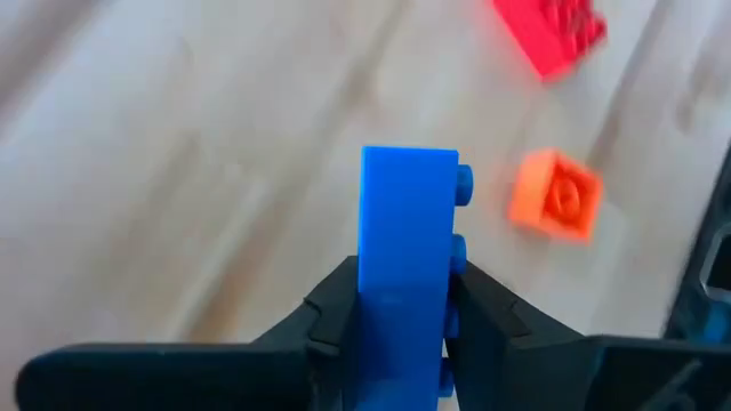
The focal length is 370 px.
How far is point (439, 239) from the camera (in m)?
0.08
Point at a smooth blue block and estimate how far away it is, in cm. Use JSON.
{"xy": [408, 257], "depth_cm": 8.1}
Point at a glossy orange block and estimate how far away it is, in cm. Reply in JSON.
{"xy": [555, 196], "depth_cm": 15.9}
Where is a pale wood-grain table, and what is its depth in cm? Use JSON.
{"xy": [171, 171], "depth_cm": 13.3}
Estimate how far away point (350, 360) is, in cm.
7.4
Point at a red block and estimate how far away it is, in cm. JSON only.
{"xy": [552, 32], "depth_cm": 16.8}
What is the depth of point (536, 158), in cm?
17.0
